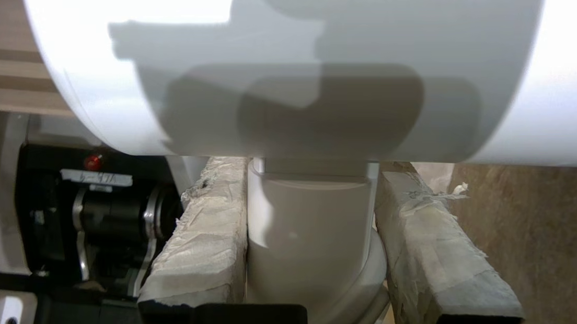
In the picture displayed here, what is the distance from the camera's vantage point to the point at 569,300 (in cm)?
44.9

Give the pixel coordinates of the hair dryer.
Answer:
(307,68)

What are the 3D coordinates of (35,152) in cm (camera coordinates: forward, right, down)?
(56.7, -44.0, -1.6)

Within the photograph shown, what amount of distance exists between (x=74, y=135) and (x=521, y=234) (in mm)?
757

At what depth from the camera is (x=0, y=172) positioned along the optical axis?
1.927 ft

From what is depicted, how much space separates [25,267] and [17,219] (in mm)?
109

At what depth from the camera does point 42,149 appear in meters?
0.563

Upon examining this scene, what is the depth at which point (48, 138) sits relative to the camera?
55.0cm

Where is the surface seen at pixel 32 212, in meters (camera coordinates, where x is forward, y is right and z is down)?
(0.636, -0.500, 0.099)

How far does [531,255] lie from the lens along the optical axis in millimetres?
524

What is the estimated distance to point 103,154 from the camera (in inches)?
22.35

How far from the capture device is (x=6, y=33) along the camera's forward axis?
0.469 m

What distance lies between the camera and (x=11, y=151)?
56.4cm

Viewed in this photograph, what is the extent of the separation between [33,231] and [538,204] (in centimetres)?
90.6
